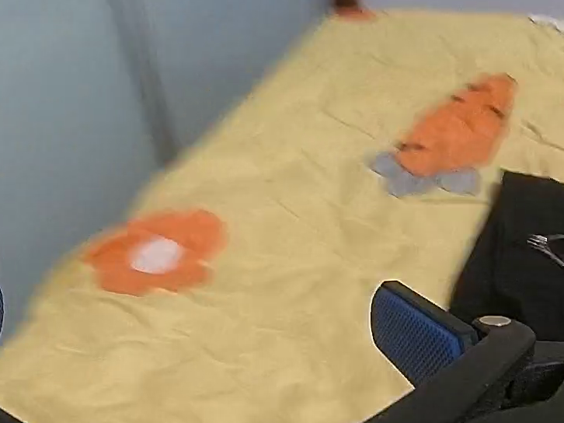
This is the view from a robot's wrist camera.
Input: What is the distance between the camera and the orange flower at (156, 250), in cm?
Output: 43.0 cm
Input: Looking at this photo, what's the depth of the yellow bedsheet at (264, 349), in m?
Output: 0.334 m
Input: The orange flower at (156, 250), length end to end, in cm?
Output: 10.5 cm
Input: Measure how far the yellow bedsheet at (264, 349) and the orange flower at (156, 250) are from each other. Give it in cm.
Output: 12.7 cm
